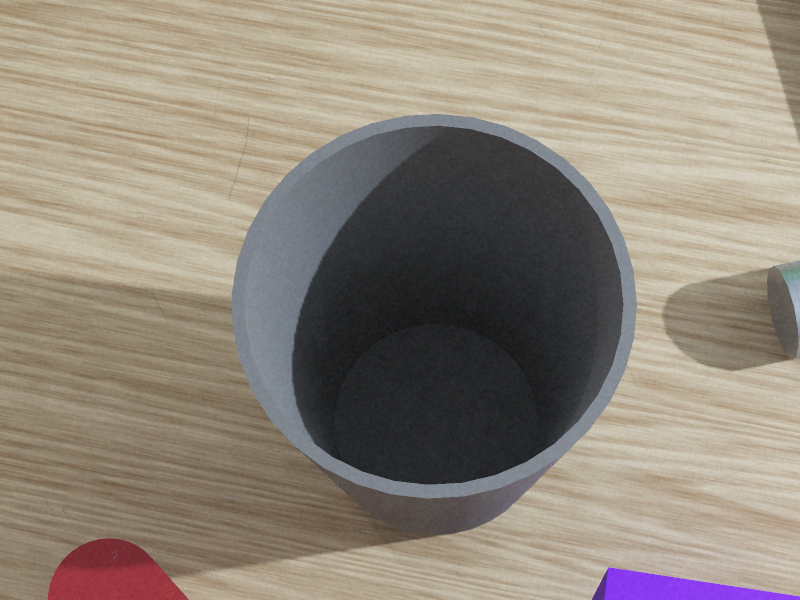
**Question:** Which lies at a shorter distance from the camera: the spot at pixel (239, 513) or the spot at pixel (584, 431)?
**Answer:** the spot at pixel (584, 431)

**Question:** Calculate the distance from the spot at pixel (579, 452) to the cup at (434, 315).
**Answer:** 0.056 m

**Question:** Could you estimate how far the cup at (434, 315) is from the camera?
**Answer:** 0.494 m

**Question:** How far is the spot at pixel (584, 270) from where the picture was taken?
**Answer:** 0.415 m

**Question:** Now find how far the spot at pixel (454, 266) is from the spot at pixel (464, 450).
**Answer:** 0.056 m

